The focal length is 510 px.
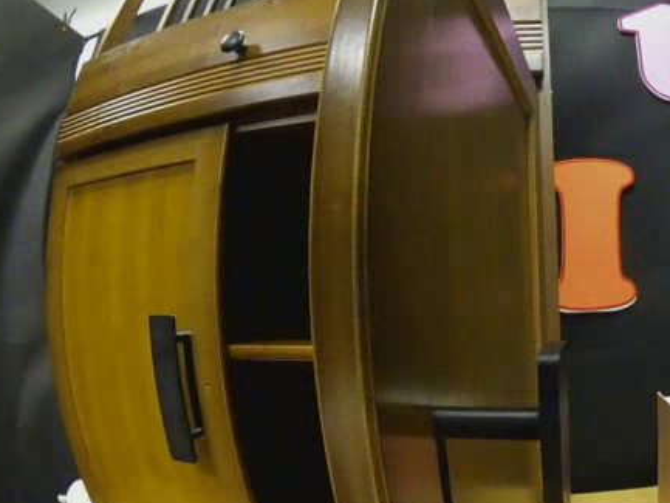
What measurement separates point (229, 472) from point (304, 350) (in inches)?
6.45

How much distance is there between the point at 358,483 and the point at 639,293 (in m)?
0.83

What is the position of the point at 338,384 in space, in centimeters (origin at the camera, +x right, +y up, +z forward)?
(-0.1, -4.2, 13.8)

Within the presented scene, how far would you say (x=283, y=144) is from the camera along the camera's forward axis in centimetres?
50.3

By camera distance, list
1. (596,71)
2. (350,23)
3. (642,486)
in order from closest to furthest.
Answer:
(350,23) → (642,486) → (596,71)

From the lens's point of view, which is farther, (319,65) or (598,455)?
(598,455)

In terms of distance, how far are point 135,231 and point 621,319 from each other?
2.592 feet

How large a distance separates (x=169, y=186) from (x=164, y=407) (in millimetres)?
233

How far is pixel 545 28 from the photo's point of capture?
37.0 cm

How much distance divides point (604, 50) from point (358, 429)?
105.5cm

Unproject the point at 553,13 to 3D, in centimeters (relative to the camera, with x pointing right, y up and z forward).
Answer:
(41.9, 61.9, 92.0)

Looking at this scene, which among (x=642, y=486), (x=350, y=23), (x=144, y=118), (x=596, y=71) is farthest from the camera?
(x=596, y=71)

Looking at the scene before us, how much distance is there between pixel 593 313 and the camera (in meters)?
0.79

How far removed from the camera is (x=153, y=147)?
50.5 centimetres

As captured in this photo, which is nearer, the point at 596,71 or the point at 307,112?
the point at 307,112

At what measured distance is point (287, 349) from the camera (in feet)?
1.45

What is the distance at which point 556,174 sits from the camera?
0.83 metres

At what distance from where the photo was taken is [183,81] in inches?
19.66

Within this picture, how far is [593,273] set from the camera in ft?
2.58

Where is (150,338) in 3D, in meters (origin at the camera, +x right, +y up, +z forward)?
(-0.177, -0.081, 0.433)

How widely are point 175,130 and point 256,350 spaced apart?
0.26 meters

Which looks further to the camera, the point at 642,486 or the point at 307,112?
the point at 642,486

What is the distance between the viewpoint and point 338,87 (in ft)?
0.48
